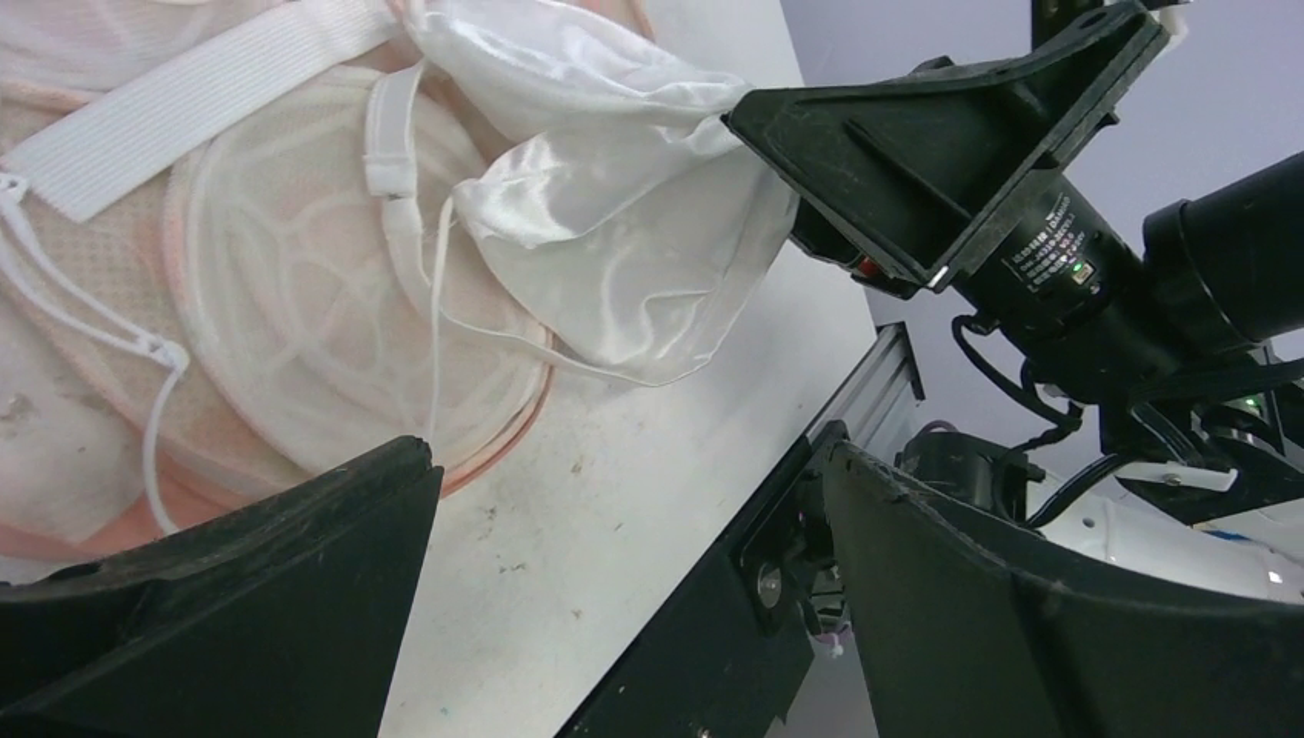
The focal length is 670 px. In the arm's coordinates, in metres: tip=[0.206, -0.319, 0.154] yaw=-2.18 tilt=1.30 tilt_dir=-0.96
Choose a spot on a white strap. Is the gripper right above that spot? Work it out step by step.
White strap: pixel (97, 154)
Where the gripper would land: (322, 483)
Offset right in the image ~ -0.083 m
Offset up in the image ~ 0.087 m
Image right, in the arm's axes = (cos(yaw), sin(yaw)) = (cos(-2.18), sin(-2.18)) = (-0.572, -0.820)
Image up, in the arm's axes = (-sin(yaw), cos(yaw)) = (0.820, -0.572)
Move = offset right * image right + offset up * image up = -0.083 * (-0.572, -0.820) + 0.087 * (0.820, -0.572) = (0.119, 0.018) m
Goal = tip + move = (0.206, -0.319) + (0.119, 0.018) = (0.325, -0.301) m
Distance to move = sqrt(0.119**2 + 0.018**2) = 0.120 m
Lined up (within 0.02 m)? 0.120 >= 0.02, so no
